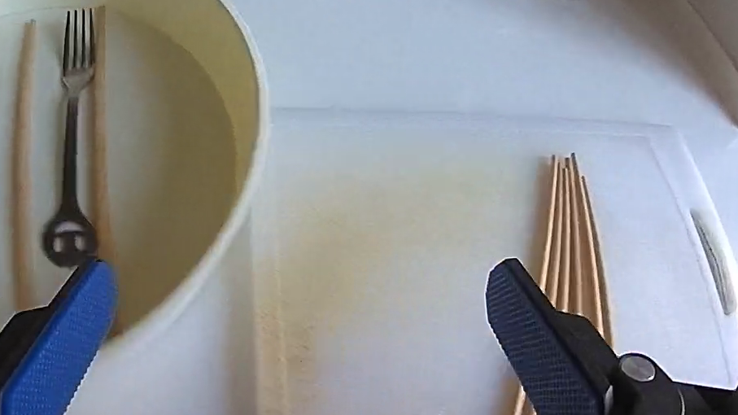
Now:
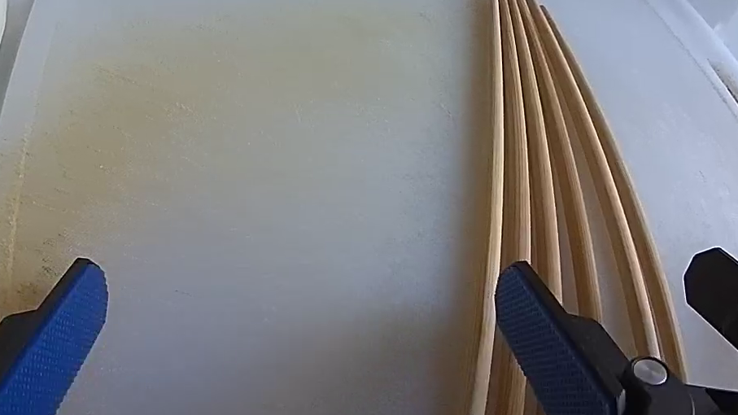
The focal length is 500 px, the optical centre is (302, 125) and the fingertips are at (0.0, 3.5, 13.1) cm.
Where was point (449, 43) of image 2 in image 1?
[523, 208]
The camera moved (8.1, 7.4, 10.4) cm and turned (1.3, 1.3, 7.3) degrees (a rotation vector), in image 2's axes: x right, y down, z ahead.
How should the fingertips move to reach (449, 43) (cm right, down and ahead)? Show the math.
In image 1: (523, 208)
Lens distortion: too large to triangulate
Depth ≈ 19.3 cm
Right of the camera ≈ 5.9 cm
Down from the camera ≈ -3.3 cm
Offset = (right, down, depth) - fingertips = (5.9, -3.3, 19.3) - (0.0, 3.5, 13.1) = (5.9, -6.8, 6.2) cm
Between the fingers? no
